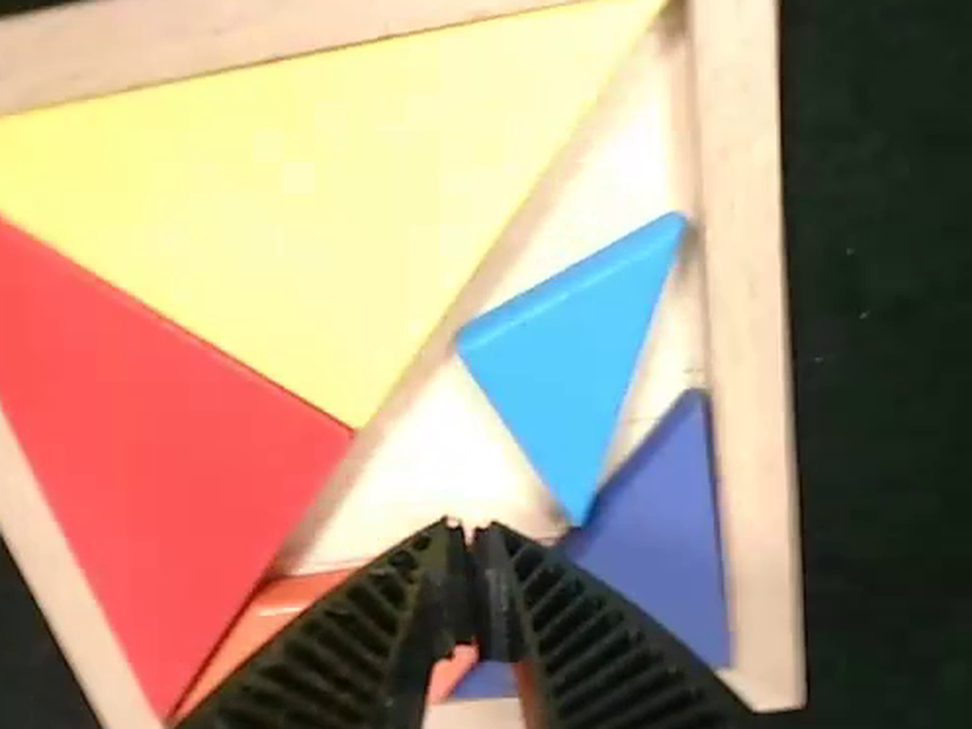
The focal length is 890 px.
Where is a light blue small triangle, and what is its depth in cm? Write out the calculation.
Position in the image: (562, 356)
Edge pixels: (479, 316), (638, 372)
Apparent span = √((638 − 479)² + (372 − 316)²) = 169 px
Actual span ≈ 2.4 cm
Depth = focal length × actual span ÷ apparent span = 890 × 2.4 ÷ 169 = 12.6 cm
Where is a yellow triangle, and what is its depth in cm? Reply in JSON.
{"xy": [298, 212], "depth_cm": 11.7}
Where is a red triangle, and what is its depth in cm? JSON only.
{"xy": [104, 446], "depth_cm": 13.2}
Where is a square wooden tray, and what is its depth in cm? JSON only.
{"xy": [748, 364], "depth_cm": 12.7}
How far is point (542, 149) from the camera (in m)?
0.114
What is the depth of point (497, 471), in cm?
14.0
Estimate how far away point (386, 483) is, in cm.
14.1
